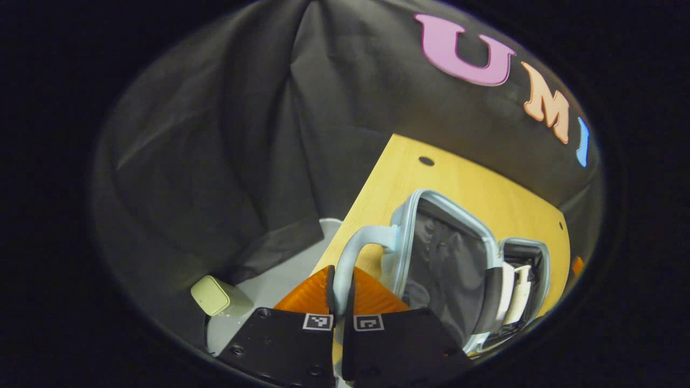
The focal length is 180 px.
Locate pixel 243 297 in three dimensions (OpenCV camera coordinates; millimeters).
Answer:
(-499, 558, 609)

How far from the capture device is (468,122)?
0.40 metres

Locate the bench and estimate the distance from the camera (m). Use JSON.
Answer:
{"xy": [463, 183], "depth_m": 0.428}

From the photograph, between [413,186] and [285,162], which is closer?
[413,186]

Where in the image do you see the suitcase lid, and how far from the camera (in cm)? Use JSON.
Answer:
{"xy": [439, 253], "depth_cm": 24.6}

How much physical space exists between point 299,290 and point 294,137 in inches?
24.11

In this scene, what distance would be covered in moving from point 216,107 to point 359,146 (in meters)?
0.54

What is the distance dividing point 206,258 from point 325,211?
0.74 m

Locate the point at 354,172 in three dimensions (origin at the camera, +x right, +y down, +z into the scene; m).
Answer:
(0.050, -0.133, 0.790)

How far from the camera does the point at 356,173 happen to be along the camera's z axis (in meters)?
0.79

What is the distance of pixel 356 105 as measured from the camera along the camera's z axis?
0.53 meters

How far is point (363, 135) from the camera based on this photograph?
62.1 cm

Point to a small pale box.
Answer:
(213, 295)

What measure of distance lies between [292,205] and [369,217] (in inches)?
20.23

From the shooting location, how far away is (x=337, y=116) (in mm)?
585

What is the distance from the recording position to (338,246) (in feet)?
0.93

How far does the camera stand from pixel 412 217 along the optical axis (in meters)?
0.18

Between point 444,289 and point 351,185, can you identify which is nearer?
point 444,289

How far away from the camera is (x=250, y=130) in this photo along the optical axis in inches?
17.18

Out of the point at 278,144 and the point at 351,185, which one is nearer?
the point at 278,144
